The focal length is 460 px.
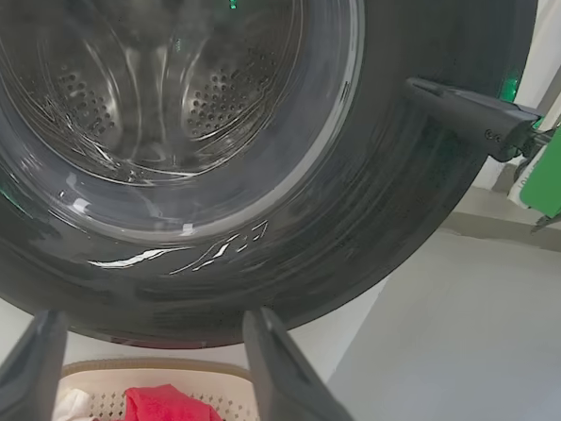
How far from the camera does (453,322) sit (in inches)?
44.46

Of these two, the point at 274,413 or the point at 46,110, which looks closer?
the point at 274,413

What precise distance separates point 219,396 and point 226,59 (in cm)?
39.3

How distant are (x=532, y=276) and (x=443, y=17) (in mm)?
1300

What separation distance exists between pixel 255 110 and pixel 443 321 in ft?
2.766

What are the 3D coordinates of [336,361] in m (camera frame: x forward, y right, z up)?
(0.606, 0.072, -0.195)

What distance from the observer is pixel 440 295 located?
1.227 m

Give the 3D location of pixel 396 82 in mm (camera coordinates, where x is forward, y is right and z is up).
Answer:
(404, 85, 95)

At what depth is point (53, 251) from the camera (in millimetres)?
403

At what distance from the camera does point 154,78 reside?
1.402 feet

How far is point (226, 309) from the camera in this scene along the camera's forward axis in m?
0.450

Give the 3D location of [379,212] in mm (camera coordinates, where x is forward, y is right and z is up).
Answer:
(439, 83, -5)

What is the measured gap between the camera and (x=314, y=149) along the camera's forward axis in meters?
0.436

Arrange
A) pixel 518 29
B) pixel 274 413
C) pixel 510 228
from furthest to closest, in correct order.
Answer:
pixel 510 228 > pixel 518 29 > pixel 274 413

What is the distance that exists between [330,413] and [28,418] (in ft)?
0.167

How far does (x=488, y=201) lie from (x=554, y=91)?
38.7 cm

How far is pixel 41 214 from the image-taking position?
397 millimetres

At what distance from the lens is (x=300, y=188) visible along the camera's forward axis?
44.2 cm

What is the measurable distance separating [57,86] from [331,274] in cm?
31.0

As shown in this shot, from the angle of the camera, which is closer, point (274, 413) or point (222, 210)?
point (274, 413)

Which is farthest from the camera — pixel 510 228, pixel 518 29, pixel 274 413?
pixel 510 228

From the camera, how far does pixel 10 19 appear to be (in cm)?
36.6
